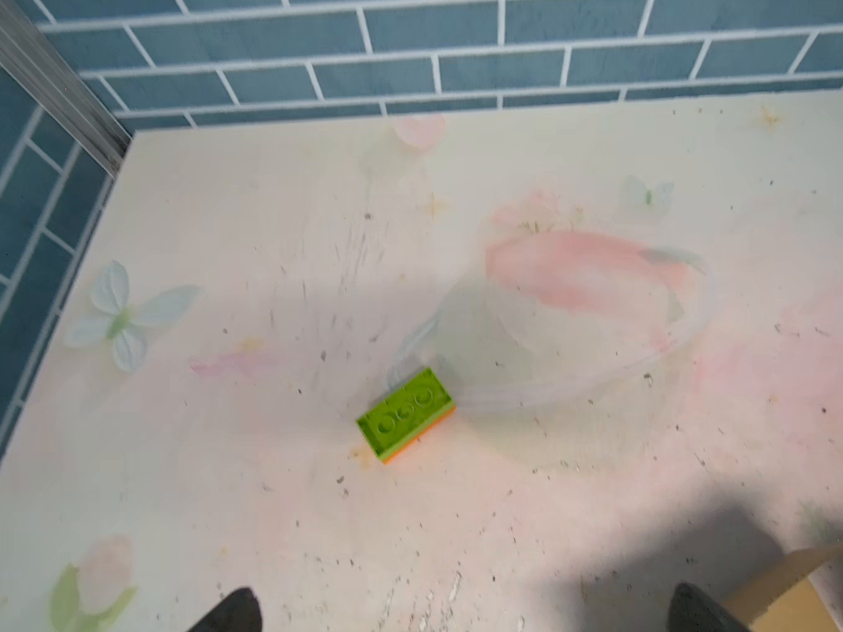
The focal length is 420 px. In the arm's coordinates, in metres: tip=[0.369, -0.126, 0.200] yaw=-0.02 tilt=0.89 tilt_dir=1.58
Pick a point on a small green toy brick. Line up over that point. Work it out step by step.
Small green toy brick: at (416, 407)
Going straight down, the gripper lands at: (468, 578)
Offset right in the image ~ -0.036 m
Offset up in the image ~ 0.105 m
Image right, in the arm's axes = (cos(yaw), sin(yaw)) = (cos(-0.02), sin(-0.02)) = (1.000, -0.020)
Image up, in the arm's axes = (-sin(yaw), cos(yaw)) = (0.020, 1.000)
Move = offset right * image right + offset up * image up = -0.036 * (1.000, -0.020) + 0.105 * (0.020, 1.000) = (-0.034, 0.106) m
New position = tip + move = (0.369, -0.126) + (-0.034, 0.106) = (0.335, -0.020) m
Distance to move = sqrt((-0.034)**2 + 0.106**2) = 0.111 m
Lined up before the move (within 0.02 m)? 0.111 >= 0.02, so no
